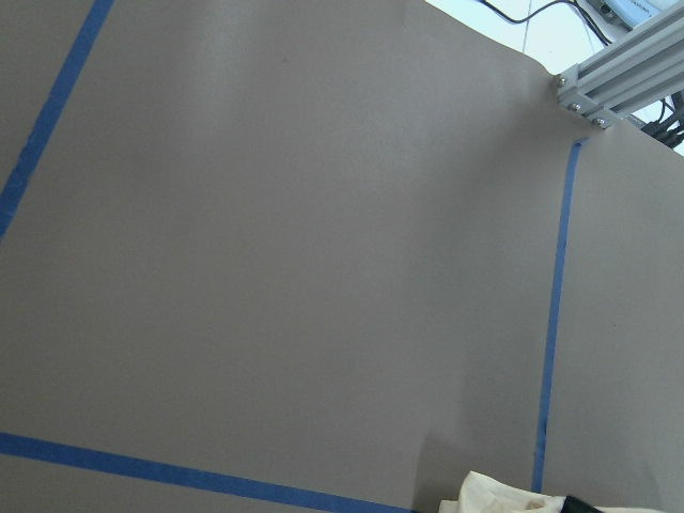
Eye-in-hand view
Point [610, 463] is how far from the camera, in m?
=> Looks like 0.42 metres.
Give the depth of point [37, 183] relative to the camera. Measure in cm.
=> 28 centimetres or so.
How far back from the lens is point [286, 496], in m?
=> The camera is 0.31 metres from point [286, 496].
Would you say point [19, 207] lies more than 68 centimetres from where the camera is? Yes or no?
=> no
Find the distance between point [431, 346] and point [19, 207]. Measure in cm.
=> Close to 28 centimetres.
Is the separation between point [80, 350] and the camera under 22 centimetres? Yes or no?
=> no
